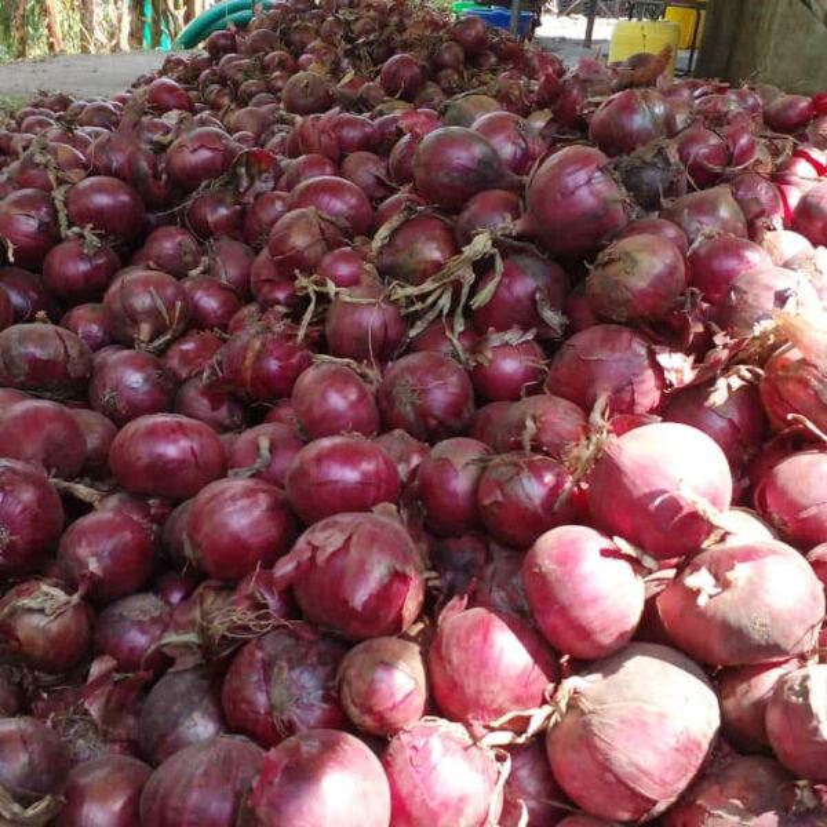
what is distance of the yellow container near [644, 39] to the camera
Tell me briefly. Answer: Roughly 4.42 m from the viewpoint.
what is distance of pixel [532, 144] to the camera
Tell me briefly. Answer: Roughly 2.69 m from the viewpoint.
what is distance of pixel [739, 589] to the camera
Tell me briefly. Answer: Roughly 2.15 m from the viewpoint.
what is distance of pixel [87, 228] to the camera
Tell me briefly. Answer: Roughly 2.81 m from the viewpoint.
what is distance of pixel [316, 394] to the camera
Tell me briefly. Answer: Roughly 2.43 m from the viewpoint.
how far is it pixel [87, 228] to the yellow container near [644, 39]
Tell me briefly. Answer: Just about 2.42 m.
What's the distance between pixel [316, 394] and pixel [532, 144]? Tell me briefly. Answer: Roughly 0.75 m in a straight line.
